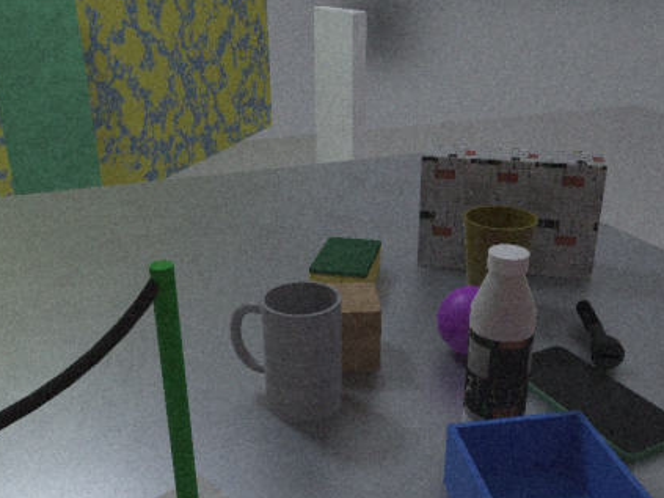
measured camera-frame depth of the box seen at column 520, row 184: 0.799 m
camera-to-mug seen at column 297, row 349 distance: 0.544 m
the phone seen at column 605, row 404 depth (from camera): 0.574 m
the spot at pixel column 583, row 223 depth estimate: 0.798 m
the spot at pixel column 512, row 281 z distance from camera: 0.501 m
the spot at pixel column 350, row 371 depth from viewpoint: 0.642 m
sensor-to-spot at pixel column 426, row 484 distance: 0.500 m
